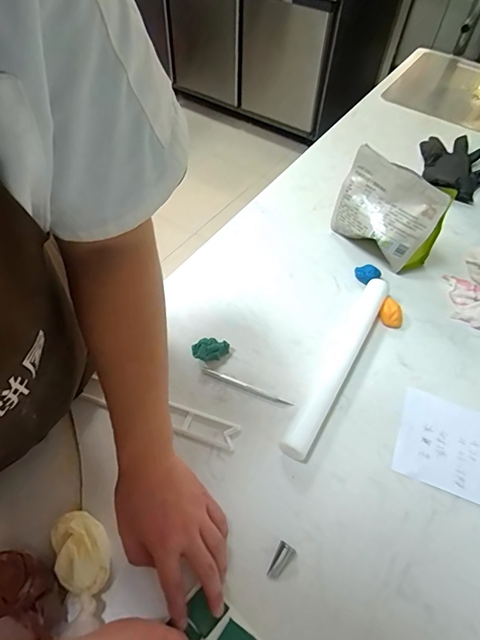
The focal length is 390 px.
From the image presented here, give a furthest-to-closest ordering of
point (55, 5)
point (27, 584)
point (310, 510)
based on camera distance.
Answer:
point (310, 510), point (27, 584), point (55, 5)

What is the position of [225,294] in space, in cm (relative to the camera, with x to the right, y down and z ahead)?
(-2.5, -4.3, 65.9)

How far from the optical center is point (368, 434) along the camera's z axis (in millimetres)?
526

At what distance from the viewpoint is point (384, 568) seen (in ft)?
1.46

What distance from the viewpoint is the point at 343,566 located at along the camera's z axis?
0.44 metres

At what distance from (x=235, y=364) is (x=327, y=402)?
0.14 meters

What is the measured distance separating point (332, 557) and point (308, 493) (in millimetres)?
70

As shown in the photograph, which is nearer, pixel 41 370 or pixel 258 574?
pixel 41 370

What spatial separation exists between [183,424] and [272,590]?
0.695 feet

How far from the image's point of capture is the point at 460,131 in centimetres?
106.4

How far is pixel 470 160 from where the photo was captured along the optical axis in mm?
939

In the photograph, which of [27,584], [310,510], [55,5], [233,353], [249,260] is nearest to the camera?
[55,5]

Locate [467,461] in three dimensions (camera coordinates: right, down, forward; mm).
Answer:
(295, 184, 513)

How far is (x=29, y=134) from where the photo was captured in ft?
0.60

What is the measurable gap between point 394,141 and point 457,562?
3.047ft

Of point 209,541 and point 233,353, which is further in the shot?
point 233,353

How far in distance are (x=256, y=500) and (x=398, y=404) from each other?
23.8 cm

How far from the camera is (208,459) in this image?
502 mm

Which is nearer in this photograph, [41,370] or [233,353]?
[41,370]

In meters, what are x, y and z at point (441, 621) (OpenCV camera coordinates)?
(0.212, 0.318, 0.416)

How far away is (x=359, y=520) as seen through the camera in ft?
1.54

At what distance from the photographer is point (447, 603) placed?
42.7cm

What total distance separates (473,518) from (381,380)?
197 millimetres
